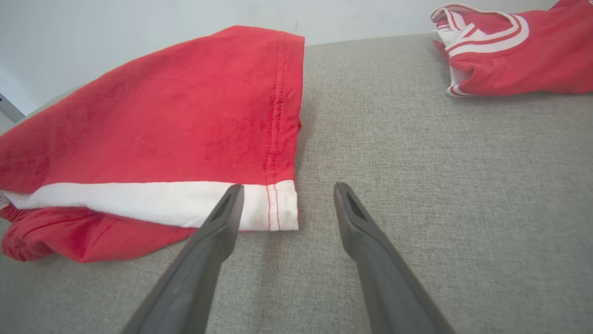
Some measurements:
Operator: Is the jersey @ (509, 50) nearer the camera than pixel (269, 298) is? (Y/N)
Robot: N
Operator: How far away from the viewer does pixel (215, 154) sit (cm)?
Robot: Close to 15.5cm.
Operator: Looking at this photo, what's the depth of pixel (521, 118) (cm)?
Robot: It's about 16.6cm away.
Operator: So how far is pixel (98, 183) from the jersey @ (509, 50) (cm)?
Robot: Approximately 34.5cm.
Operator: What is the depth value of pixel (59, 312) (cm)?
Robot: Roughly 14.3cm from the viewpoint.
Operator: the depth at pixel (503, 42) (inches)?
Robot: 7.3in from the camera.
